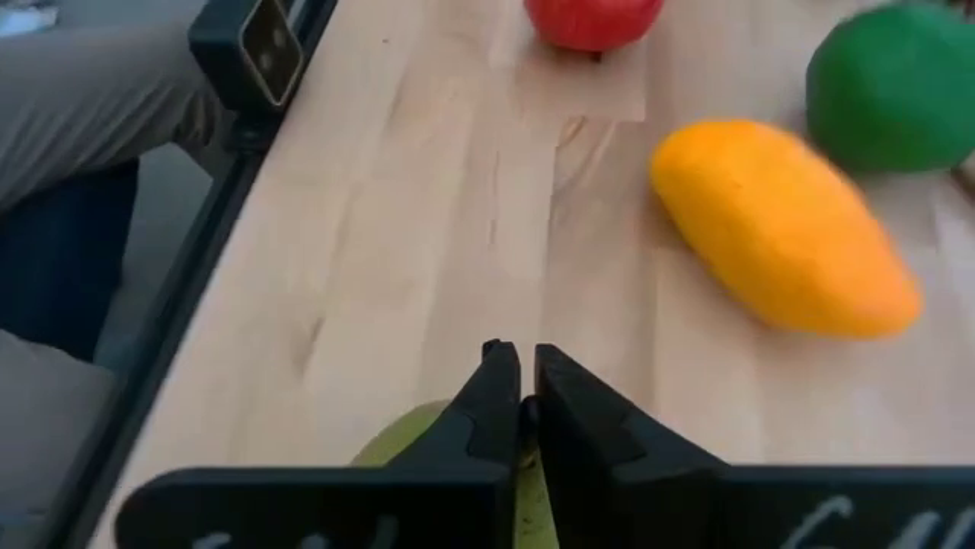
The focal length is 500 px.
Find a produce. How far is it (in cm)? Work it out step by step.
Position in the image: (587, 25)
Edges: (533, 25), (649, 25)
Apparent size = 649 - 533 = 116 px
Actual size: about 6.0 cm
Depth = focal length * actual size / apparent size = 500 * 6.0 / 116 = 25.9 cm
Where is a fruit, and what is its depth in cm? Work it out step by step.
Position in the image: (780, 229)
Edges: (688, 127), (881, 335)
Apparent size = sqrt((881 - 688)^2 + (335 - 127)^2) = 284 px
Actual size: about 10.8 cm
Depth = focal length * actual size / apparent size = 500 * 10.8 / 284 = 19.0 cm
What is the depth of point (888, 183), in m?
0.248
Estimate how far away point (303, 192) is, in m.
0.244
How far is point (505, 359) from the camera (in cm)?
9.6
